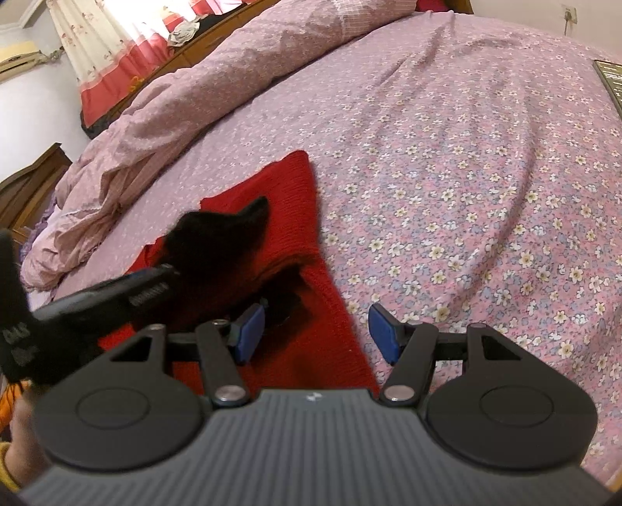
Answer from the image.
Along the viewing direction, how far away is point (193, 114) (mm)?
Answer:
Approximately 616 mm
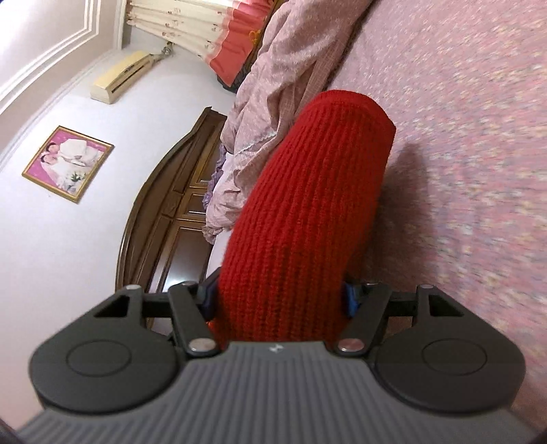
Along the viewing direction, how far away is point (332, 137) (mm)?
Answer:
Approximately 142 mm
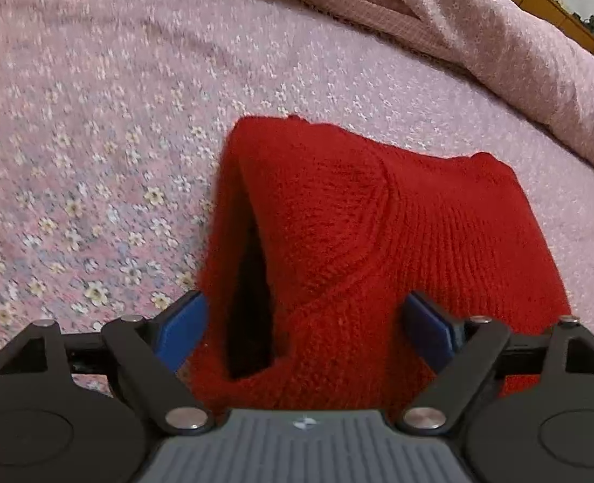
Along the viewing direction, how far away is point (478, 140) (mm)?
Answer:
Approximately 480 mm
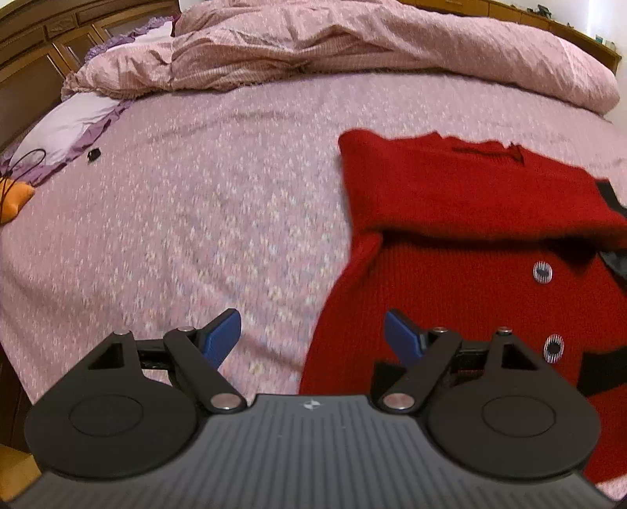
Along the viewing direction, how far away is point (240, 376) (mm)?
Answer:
Approximately 197 mm
